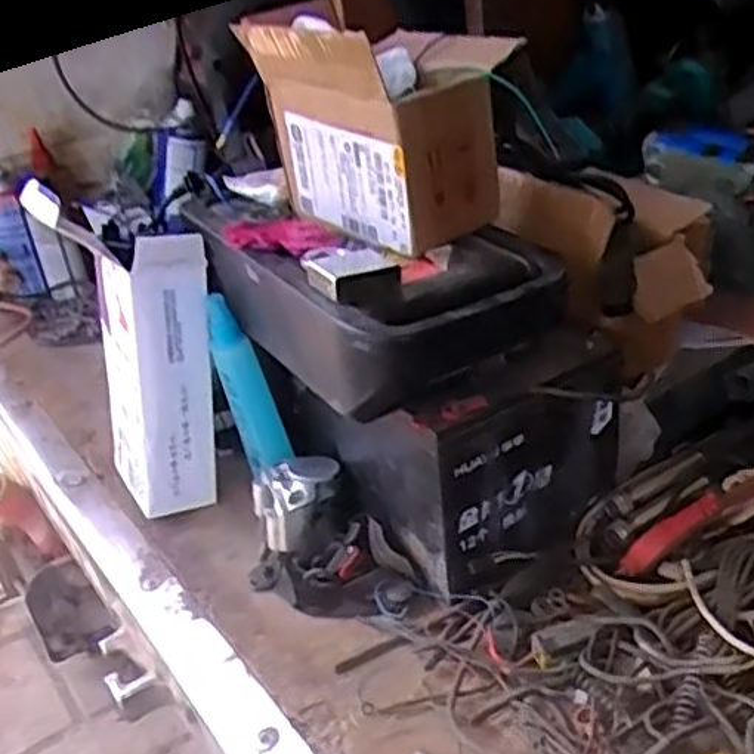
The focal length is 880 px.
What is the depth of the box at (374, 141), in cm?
61.0
